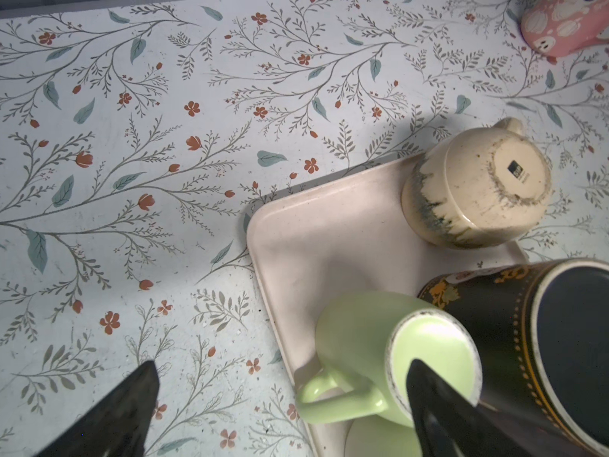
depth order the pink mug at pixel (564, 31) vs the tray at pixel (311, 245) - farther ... pink mug
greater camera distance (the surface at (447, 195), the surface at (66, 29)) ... surface at (66, 29)
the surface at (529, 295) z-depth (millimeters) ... 165
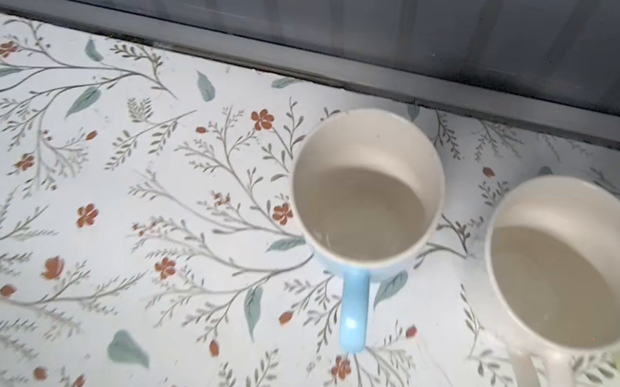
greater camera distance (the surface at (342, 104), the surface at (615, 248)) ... surface at (342, 104)
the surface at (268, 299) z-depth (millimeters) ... 335
